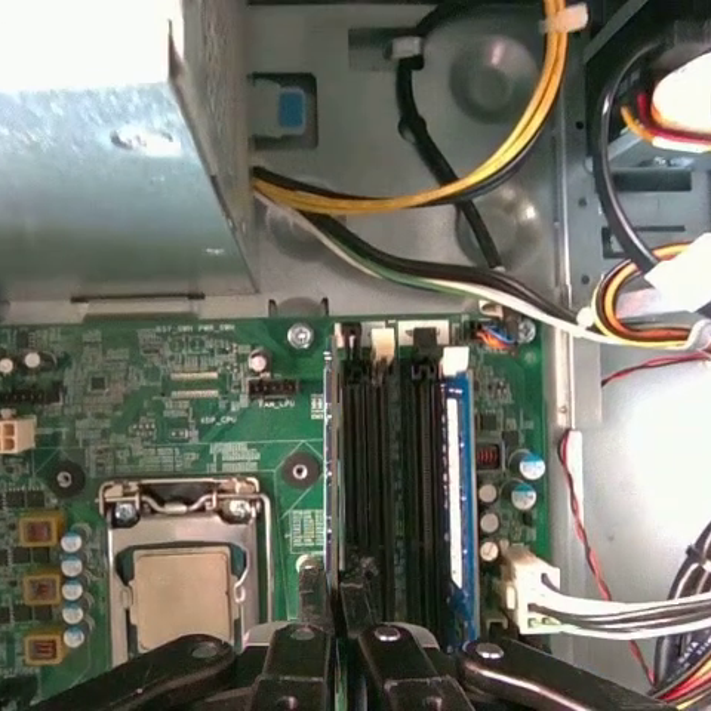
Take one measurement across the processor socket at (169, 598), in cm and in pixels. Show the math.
True size ~ 3.2 cm
Endpoints: (130, 601), (234, 595)
Apparent size = sqrt((234 - 130)**2 + (601 - 595)**2) = 104 px
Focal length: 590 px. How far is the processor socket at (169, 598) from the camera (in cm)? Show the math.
Depth = focal length * true size / apparent size = 590 * 3.2 / 104 = 18.2 cm
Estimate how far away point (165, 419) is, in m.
0.188
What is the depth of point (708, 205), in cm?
19.8
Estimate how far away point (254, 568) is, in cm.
18.3
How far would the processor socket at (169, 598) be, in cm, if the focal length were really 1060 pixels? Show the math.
Depth = focal length * true size / apparent size = 1060 * 3.2 / 104 = 32.6 cm
